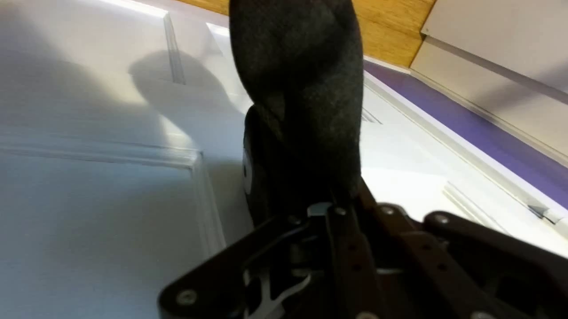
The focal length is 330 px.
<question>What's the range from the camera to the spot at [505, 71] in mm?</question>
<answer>1070</answer>
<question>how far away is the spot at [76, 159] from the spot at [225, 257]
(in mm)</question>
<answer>252</answer>
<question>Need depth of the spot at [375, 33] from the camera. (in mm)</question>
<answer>1401</answer>
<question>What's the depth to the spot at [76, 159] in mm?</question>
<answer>287</answer>
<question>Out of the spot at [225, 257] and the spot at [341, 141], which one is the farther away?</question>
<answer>spot at [341, 141]</answer>
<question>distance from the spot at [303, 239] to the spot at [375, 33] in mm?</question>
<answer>1457</answer>
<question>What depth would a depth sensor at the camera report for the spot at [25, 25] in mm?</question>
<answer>501</answer>
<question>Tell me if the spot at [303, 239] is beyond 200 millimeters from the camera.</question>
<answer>No</answer>
